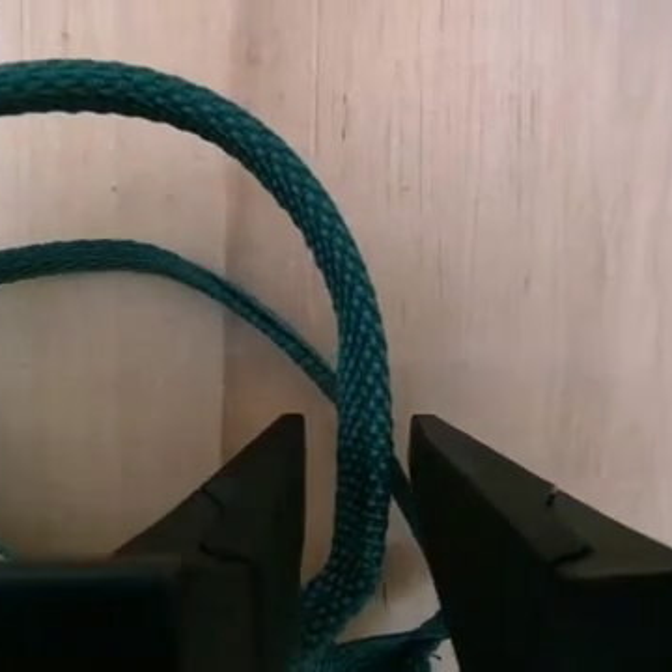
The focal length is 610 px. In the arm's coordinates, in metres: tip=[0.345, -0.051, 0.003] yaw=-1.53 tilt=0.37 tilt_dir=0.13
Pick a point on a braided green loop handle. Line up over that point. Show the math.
Braided green loop handle: at (49, 84)
Going straight down, the gripper lands at: (361, 446)
Error right in the picture ~ -0.049 m
Error up in the picture ~ 0.059 m
Picture right, in the arm's axes = (cos(yaw), sin(yaw)) = (cos(-1.53), sin(-1.53)) = (0.041, -0.999)
Picture up, in the arm's axes = (-sin(yaw), cos(yaw)) = (0.999, 0.041)
Move = error right * picture right + error up * picture up = -0.049 * (0.041, -0.999) + 0.059 * (0.999, 0.041) = (0.057, 0.051) m
Target = tip + move = (0.345, -0.051) + (0.057, 0.051) = (0.402, 0.000) m
Length of the move = sqrt(0.057**2 + 0.051**2) = 0.076 m
Lined up already (within 0.02 m)? 0.076 >= 0.02, so no
